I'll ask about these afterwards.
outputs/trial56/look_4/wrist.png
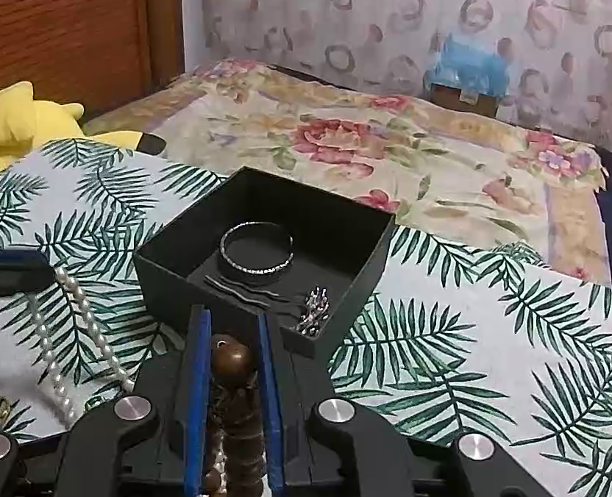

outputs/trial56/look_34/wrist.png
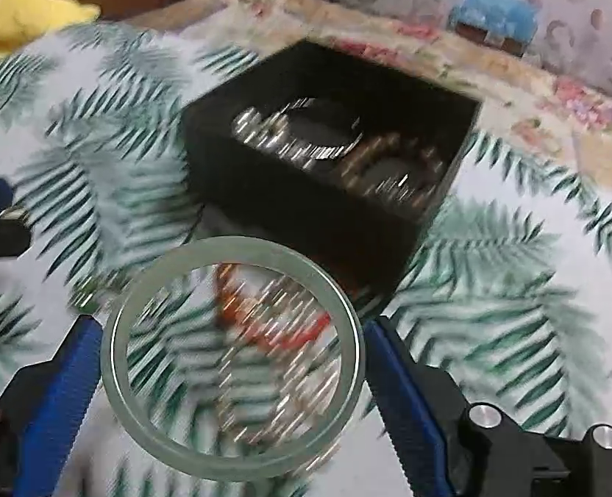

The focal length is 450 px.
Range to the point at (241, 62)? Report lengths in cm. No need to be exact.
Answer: The camera depth at the point at (241, 62) is 37 centimeters.
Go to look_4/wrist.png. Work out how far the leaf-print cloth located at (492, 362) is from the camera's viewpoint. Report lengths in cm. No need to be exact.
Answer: Seen from the camera, the leaf-print cloth located at (492, 362) lies at a depth of 29 centimeters.
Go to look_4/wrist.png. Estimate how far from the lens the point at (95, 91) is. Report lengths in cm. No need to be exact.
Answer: The z-distance from the camera to the point at (95, 91) is 118 centimeters.
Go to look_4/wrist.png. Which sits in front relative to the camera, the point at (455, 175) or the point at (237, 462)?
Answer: When the point at (455, 175) and the point at (237, 462) are compared by distance to the camera, the closer is the point at (237, 462).
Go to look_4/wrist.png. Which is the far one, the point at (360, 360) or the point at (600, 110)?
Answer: Measured from the camera, the farther of the point at (360, 360) and the point at (600, 110) is the point at (600, 110).
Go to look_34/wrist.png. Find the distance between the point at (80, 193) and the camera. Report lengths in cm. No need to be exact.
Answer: The range from the camera to the point at (80, 193) is 24 centimeters.
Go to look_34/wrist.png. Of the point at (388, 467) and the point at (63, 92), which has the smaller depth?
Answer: Of the point at (388, 467) and the point at (63, 92), the shallower in depth is the point at (388, 467).
